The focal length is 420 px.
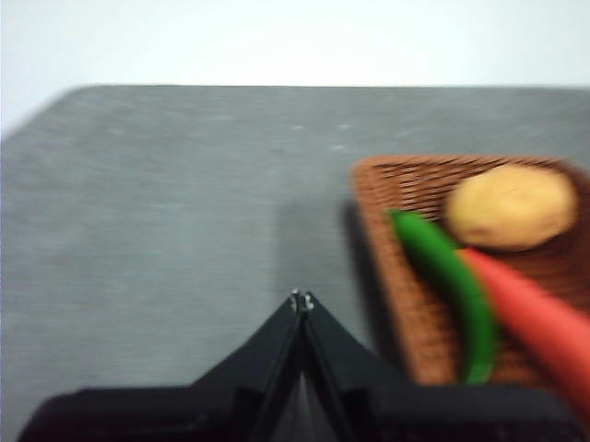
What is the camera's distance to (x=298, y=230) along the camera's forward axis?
0.367 m

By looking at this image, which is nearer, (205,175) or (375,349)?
(375,349)

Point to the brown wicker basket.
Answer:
(416, 303)

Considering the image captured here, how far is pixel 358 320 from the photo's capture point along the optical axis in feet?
0.922

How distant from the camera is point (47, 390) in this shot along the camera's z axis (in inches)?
9.05

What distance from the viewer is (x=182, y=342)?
0.261 meters

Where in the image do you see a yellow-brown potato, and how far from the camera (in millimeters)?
(512, 207), 295 millimeters

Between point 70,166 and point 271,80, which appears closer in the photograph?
point 70,166

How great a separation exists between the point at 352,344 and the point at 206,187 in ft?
1.152

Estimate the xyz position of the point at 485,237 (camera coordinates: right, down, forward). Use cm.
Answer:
(13.4, 1.1, 30.8)

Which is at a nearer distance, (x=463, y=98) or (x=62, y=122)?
(x=62, y=122)

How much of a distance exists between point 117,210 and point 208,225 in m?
0.088

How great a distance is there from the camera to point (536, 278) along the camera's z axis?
311 mm

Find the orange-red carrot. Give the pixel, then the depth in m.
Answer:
[536,313], 0.243 m

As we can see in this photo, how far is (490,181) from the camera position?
30.8cm

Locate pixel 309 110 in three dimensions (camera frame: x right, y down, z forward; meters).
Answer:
(0.011, -0.167, 0.630)

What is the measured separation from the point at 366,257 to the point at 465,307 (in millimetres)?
100

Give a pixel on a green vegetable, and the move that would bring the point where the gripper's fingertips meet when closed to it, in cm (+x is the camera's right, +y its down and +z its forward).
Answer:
[451, 285], offset (9.4, 1.1, 14.3)

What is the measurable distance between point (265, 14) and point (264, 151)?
0.295 m

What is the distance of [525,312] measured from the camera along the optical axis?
9.71 inches

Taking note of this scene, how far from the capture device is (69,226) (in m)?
0.359
